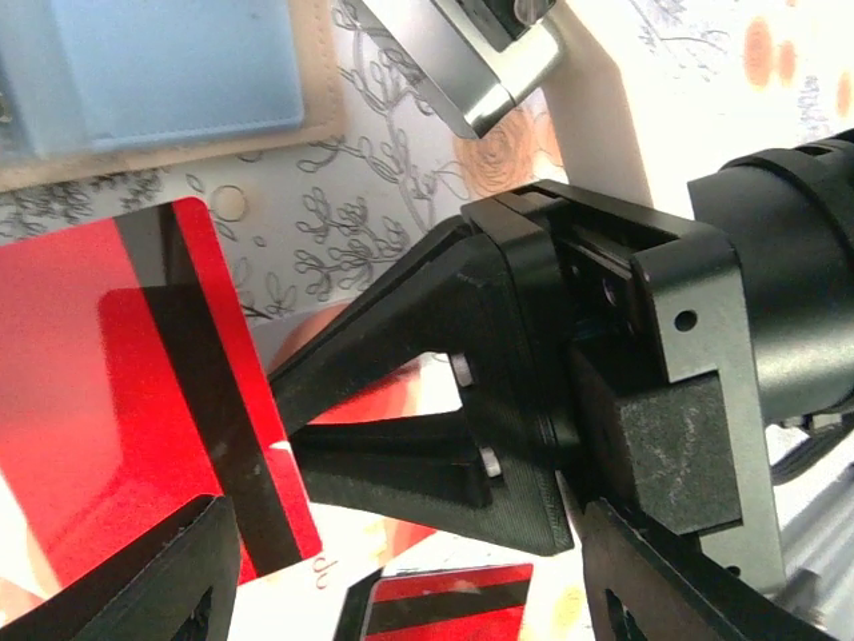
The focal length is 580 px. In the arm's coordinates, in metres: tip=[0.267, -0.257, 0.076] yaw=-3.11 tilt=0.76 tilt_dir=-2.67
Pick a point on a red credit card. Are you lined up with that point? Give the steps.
Red credit card: pixel (107, 461)
Going straight down, the gripper lands at: (287, 457)
Offset right in the picture ≈ -0.036 m
Offset up in the picture ≈ 0.008 m
Picture right, in the arm's axes = (cos(yaw), sin(yaw)) = (cos(-3.11), sin(-3.11)) = (-1.000, -0.032)
Picture up, in the arm's axes = (-sin(yaw), cos(yaw)) = (0.032, -1.000)
Move = offset right × picture right + offset up × picture up = -0.036 × (-1.000, -0.032) + 0.008 × (0.032, -1.000) = (0.036, -0.007) m
Goal = tip + move = (0.267, -0.257) + (0.036, -0.007) = (0.303, -0.264) m
Length of the move = √(0.036² + (-0.007)²) = 0.037 m
Lined up (within 0.02 m)? 0.037 ≥ 0.02, so no
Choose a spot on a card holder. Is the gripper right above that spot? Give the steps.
Card holder: pixel (119, 74)
Going straight down, the gripper lands at: (287, 457)
Offset right in the picture ≈ -0.024 m
Offset up in the picture ≈ 0.082 m
Picture right, in the arm's axes = (cos(yaw), sin(yaw)) = (cos(-3.11), sin(-3.11)) = (-1.000, -0.032)
Picture up, in the arm's axes = (-sin(yaw), cos(yaw)) = (0.032, -1.000)
Move = offset right × picture right + offset up × picture up = -0.024 × (-1.000, -0.032) + 0.082 × (0.032, -1.000) = (0.027, -0.081) m
Goal = tip + move = (0.267, -0.257) + (0.027, -0.081) = (0.294, -0.338) m
Length of the move = √(0.027² + (-0.081)²) = 0.085 m
Lined up (within 0.02 m)? 0.085 ≥ 0.02, so no
